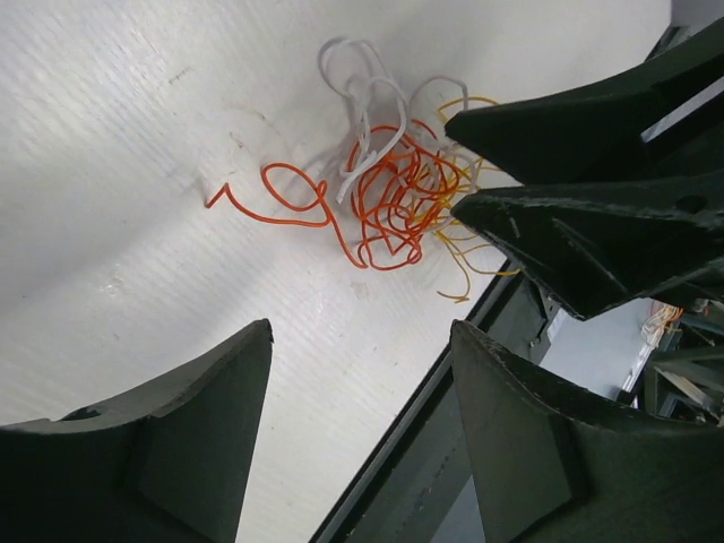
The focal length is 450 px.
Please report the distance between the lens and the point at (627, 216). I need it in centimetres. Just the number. 16.2
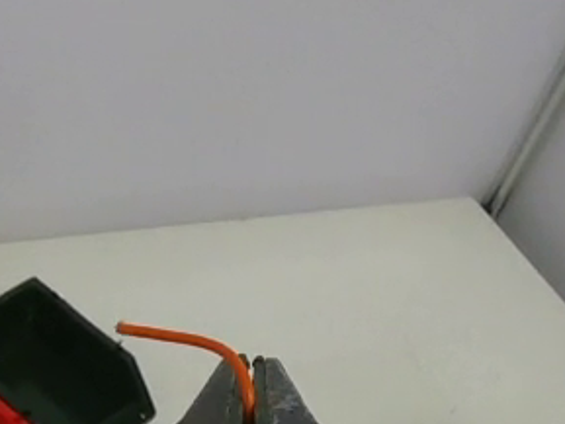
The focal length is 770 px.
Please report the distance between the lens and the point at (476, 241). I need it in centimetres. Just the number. 112.5
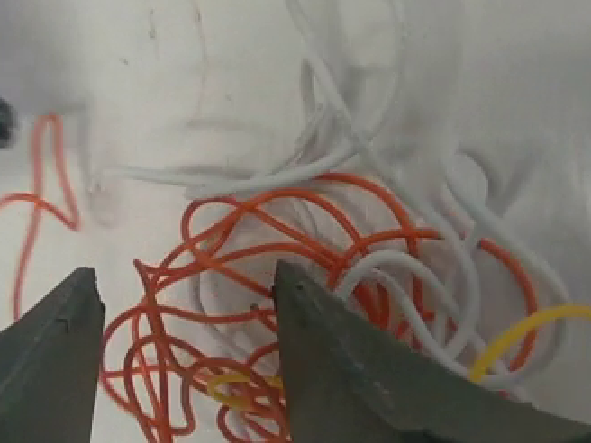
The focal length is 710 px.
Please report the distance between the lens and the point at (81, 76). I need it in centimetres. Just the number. 21.0
